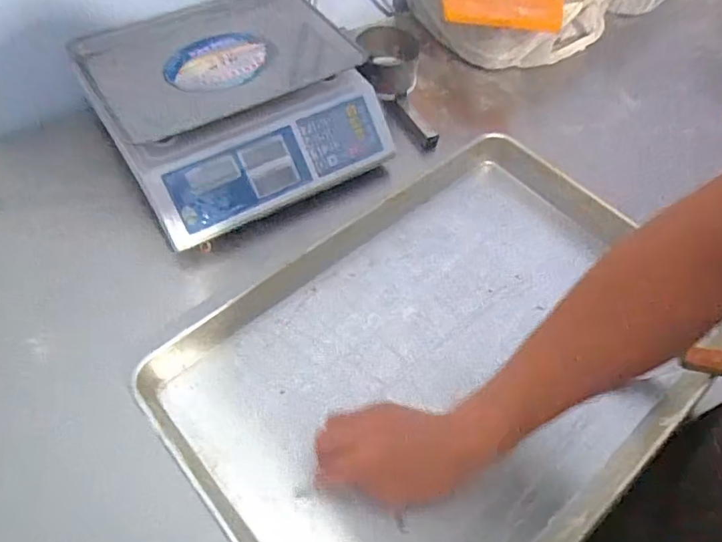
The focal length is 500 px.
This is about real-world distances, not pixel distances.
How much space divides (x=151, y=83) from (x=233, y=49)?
0.123 m

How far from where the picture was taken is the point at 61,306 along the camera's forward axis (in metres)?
0.581

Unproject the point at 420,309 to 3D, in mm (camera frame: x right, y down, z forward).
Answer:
(72, 48, 625)

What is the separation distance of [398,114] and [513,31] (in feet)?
0.741

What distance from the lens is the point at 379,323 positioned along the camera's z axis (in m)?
0.606

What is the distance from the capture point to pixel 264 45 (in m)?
0.720

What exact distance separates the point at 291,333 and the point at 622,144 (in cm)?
62.8

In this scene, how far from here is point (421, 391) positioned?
22.03 inches

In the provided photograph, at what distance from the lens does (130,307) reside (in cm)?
58.5

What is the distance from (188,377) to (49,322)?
0.191m

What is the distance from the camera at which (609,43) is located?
1.023m

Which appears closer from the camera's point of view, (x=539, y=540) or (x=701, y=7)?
(x=539, y=540)

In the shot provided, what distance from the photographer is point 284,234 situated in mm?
659

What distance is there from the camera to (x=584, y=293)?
0.417 metres

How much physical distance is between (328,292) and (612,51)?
0.776m

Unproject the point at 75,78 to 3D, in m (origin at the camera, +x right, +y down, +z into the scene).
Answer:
(-0.412, -0.276, 0.717)

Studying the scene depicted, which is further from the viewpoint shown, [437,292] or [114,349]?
[437,292]

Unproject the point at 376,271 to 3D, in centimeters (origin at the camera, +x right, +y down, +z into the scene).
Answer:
(1.8, 0.2, 64.1)

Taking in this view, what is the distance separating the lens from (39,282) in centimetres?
59.4

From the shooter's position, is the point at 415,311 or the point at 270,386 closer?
the point at 270,386

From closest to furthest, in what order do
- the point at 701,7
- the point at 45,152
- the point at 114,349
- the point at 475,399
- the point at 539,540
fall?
the point at 475,399 → the point at 539,540 → the point at 114,349 → the point at 45,152 → the point at 701,7

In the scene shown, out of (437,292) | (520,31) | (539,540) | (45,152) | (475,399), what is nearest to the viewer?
(475,399)

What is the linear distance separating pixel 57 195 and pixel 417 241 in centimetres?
49.7
